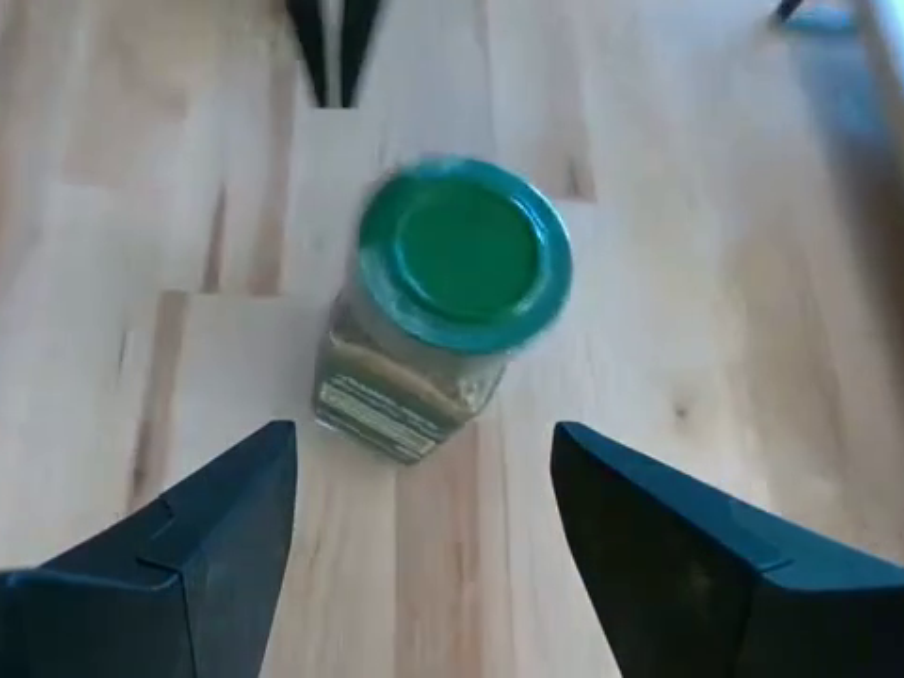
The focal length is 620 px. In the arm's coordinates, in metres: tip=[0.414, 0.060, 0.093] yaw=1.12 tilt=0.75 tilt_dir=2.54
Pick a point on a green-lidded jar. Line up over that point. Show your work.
Green-lidded jar: pixel (454, 292)
Where the gripper would land: (360, 512)
Gap right in the picture ≈ 0.004 m
Gap up in the picture ≈ 0.029 m
Picture right, in the arm's axes = (cos(yaw), sin(yaw)) = (cos(1.12), sin(1.12)) = (0.436, 0.900)
Picture up, in the arm's axes = (-sin(yaw), cos(yaw)) = (-0.900, 0.436)
Move = gap right × picture right + gap up × picture up = 0.004 × (0.436, 0.900) + 0.029 × (-0.900, 0.436) = (-0.024, 0.016) m
Target = tip + move = (0.414, 0.060) + (-0.024, 0.016) = (0.390, 0.076) m
Length of the move = √((-0.024)² + 0.016²) = 0.029 m
Lined up before moving (within 0.02 m)? 0.029 ≥ 0.02, so no
